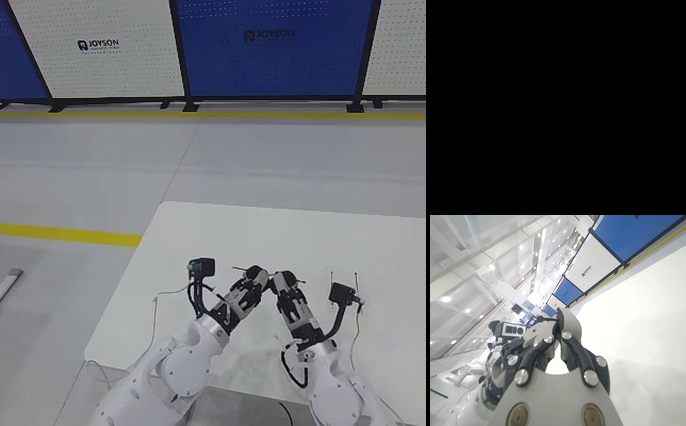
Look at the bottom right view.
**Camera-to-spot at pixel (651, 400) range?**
0.13 m

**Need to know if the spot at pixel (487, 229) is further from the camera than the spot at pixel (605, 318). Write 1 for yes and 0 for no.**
1

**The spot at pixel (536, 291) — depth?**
7.14 m

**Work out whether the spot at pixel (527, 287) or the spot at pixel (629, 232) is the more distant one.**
the spot at pixel (527, 287)

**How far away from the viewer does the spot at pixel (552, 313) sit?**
4.81 m

